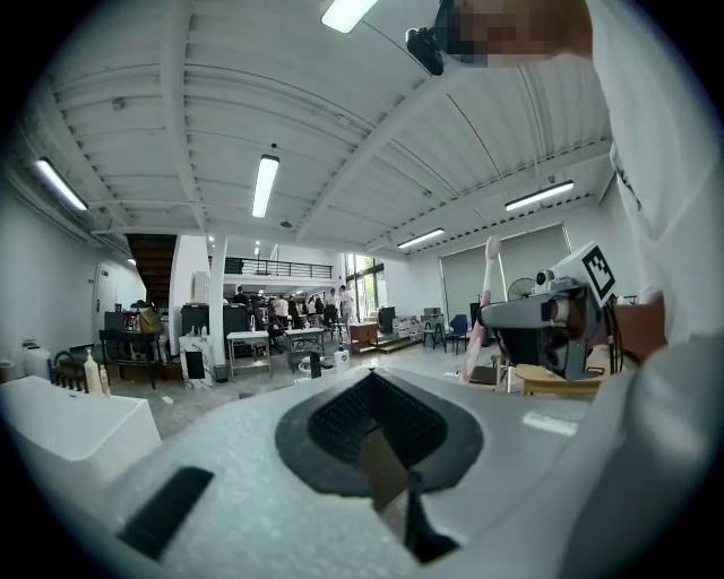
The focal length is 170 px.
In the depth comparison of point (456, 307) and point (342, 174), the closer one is point (342, 174).
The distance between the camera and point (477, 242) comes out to 4.0 meters.
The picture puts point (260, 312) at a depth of 3.4 meters.
